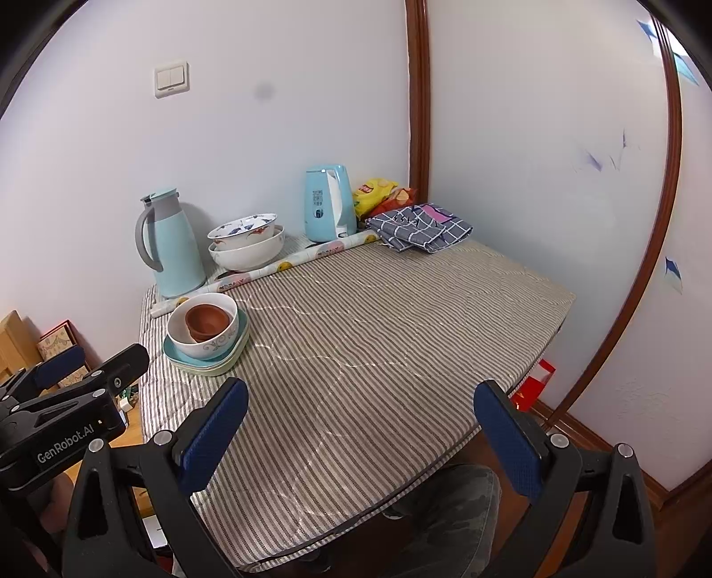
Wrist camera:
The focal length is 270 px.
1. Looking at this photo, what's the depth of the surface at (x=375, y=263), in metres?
0.645 metres
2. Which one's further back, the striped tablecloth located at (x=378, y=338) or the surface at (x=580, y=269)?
the surface at (x=580, y=269)
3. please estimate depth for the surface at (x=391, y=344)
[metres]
0.427 metres
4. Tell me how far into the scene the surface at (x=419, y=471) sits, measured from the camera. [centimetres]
26.5 centimetres
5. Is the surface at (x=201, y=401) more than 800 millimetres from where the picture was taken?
no
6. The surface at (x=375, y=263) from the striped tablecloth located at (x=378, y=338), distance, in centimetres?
25.6 centimetres
